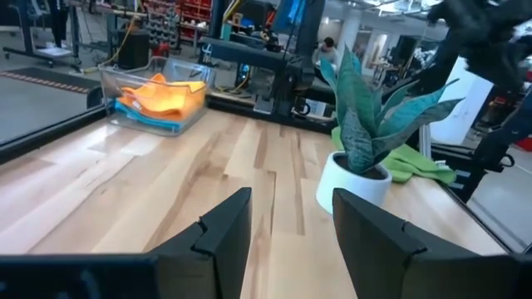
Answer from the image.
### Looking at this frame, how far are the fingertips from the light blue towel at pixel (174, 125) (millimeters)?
Around 351 millimeters to the light blue towel at pixel (174, 125).

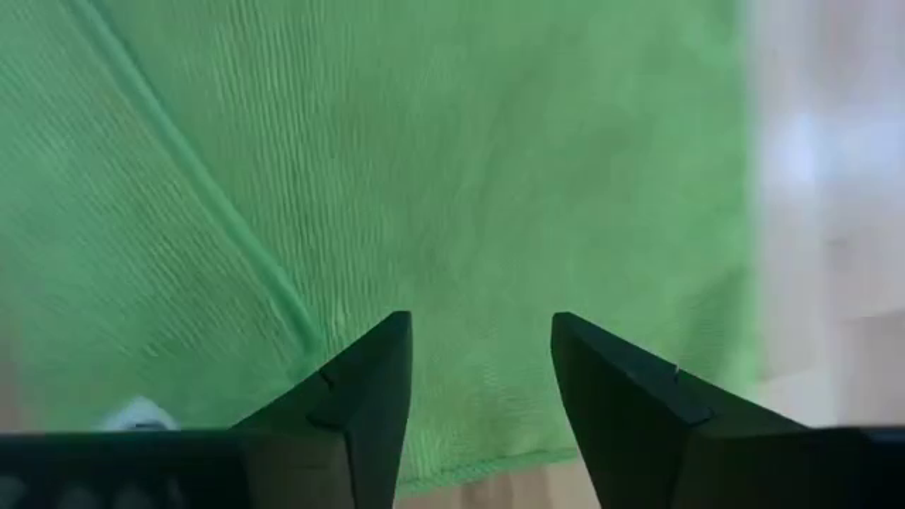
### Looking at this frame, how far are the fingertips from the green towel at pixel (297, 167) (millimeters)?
Around 76 millimeters to the green towel at pixel (297, 167).

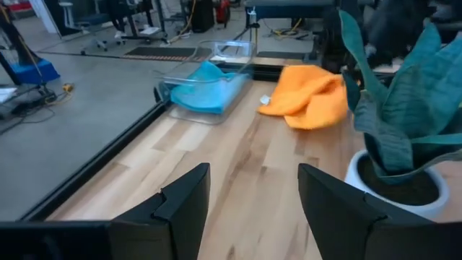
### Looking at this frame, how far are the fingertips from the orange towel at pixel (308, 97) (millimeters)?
Around 439 millimeters to the orange towel at pixel (308, 97).

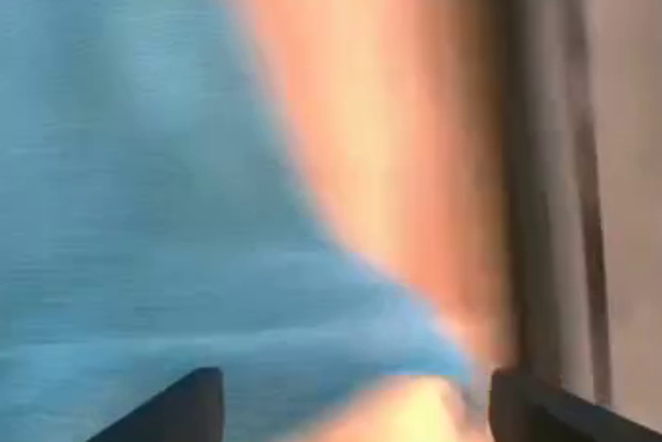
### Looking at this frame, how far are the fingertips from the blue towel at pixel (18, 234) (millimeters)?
Around 104 millimeters to the blue towel at pixel (18, 234).

